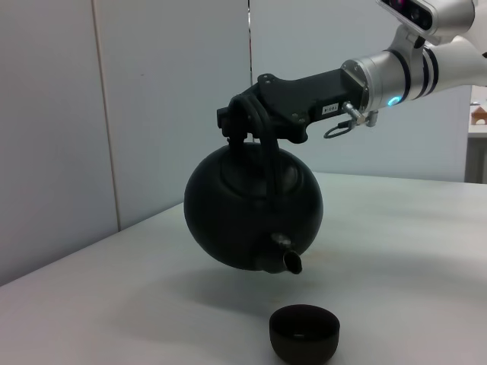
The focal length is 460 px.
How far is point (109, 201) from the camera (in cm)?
62.7
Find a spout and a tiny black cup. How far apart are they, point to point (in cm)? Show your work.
Spout: pixel (287, 258), depth ~ 36.6 cm
Tiny black cup: pixel (305, 331), depth ~ 36.6 cm
Gap across the image ~ 5.9 cm
Depth gap = 36.6 - 36.6 = 0.0 cm
Total distance = sqrt(gap across the image**2 + depth gap**2) = sqrt(5.9**2 + 0.0**2) = 5.9 cm
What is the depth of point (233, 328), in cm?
39.1
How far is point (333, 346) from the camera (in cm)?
32.4
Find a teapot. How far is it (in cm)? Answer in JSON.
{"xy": [250, 205], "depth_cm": 38.1}
